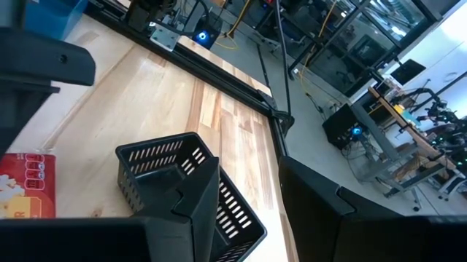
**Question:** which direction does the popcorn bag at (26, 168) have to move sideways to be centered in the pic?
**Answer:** right

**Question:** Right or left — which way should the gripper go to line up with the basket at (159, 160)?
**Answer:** left

